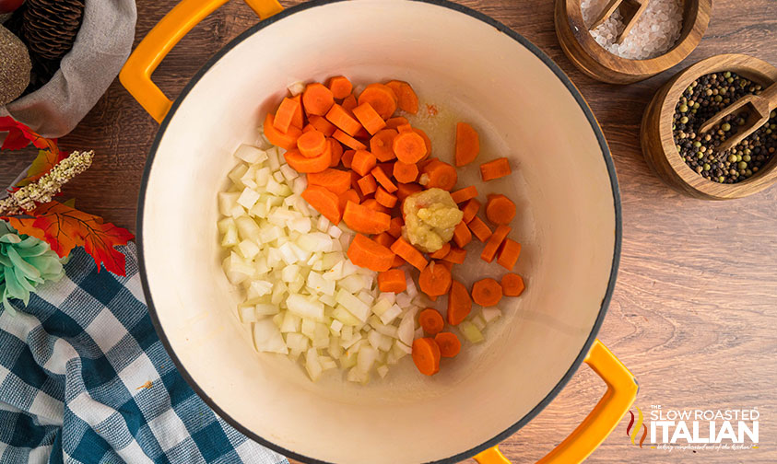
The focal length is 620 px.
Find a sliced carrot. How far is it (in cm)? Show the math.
Pixel: (365, 219)
Opposite edges: (343, 212), (388, 226)
Apparent size = sqrt((388 - 343)^2 + (226 - 212)^2) = 47 px
Physical size: about 3.0 cm
Distance = focal length * physical size / apparent size = 620 * 3.0 / 47 = 39.6 cm
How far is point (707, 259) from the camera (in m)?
0.42
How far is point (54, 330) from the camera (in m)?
0.40
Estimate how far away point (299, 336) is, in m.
0.39
